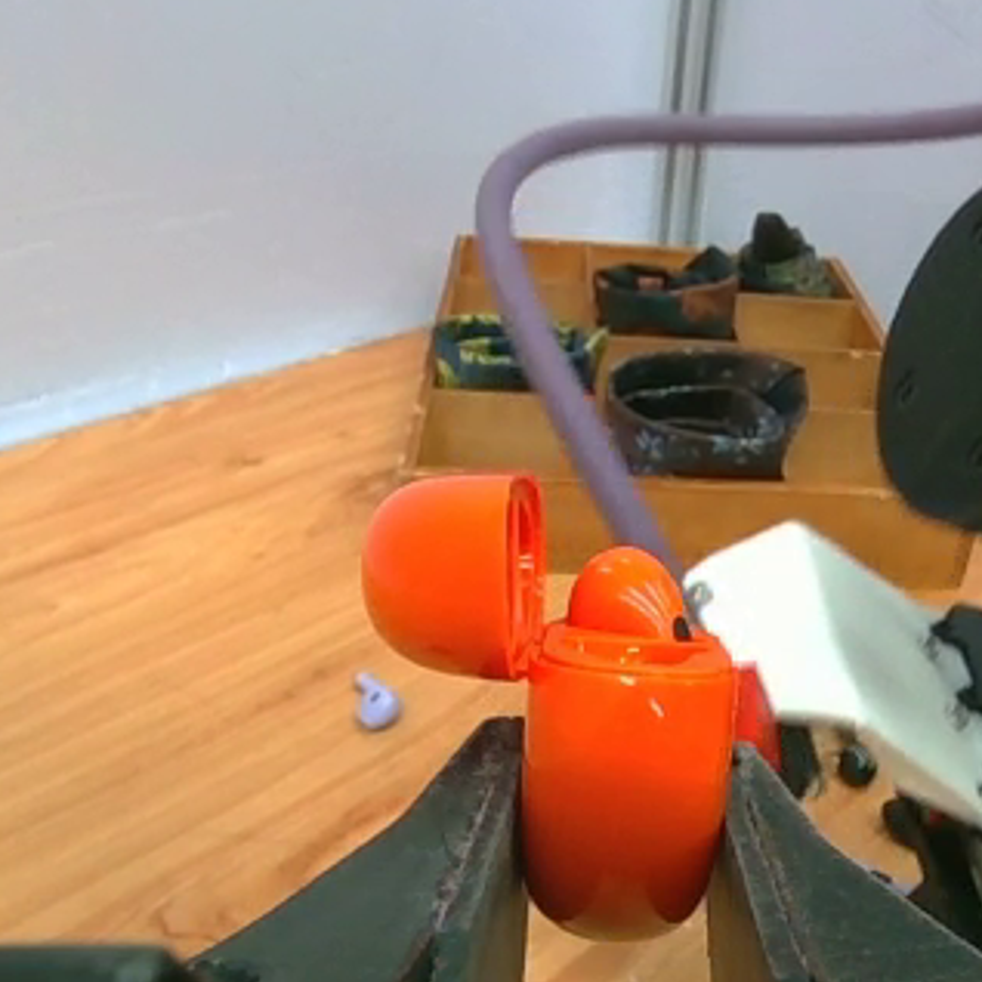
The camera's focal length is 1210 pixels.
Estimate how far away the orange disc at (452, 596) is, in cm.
11.9
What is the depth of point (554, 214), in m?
0.893
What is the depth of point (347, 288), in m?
0.778
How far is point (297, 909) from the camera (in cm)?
9.1
